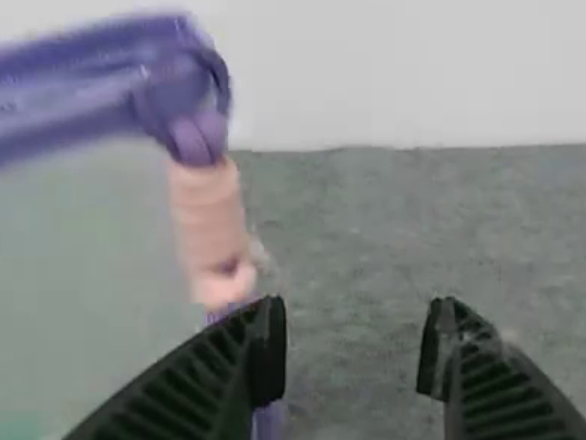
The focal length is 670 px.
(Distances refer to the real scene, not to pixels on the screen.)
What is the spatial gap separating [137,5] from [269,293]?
0.719 ft

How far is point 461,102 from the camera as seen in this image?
514 millimetres

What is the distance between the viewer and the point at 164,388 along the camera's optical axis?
0.315 ft

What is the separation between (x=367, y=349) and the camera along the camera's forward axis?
356mm

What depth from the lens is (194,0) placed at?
18.01 inches

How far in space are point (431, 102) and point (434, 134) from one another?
0.030 metres

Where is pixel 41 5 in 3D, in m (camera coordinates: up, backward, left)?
(0.144, -0.456, 0.168)

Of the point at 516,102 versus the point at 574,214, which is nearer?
the point at 574,214

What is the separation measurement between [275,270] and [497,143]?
24.0 centimetres

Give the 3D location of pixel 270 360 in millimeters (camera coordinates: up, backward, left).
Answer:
(-23, -112, 4)

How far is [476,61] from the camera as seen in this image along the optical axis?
49.5 centimetres

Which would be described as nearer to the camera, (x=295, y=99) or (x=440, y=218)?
(x=440, y=218)

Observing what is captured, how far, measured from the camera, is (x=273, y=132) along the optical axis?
0.519 m

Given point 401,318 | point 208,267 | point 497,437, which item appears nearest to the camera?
point 497,437

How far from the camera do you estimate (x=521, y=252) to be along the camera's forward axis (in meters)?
0.425

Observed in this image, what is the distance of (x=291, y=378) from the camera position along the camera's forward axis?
34.1 cm

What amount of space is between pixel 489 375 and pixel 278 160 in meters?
0.415

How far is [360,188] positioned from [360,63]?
9.4 cm

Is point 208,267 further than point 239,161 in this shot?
No

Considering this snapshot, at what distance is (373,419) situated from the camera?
32.1cm

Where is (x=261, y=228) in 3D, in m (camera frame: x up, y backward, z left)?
(-0.006, -0.441, 0.020)

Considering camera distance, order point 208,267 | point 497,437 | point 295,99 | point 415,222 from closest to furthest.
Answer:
point 497,437, point 208,267, point 415,222, point 295,99

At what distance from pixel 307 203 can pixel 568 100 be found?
0.232m
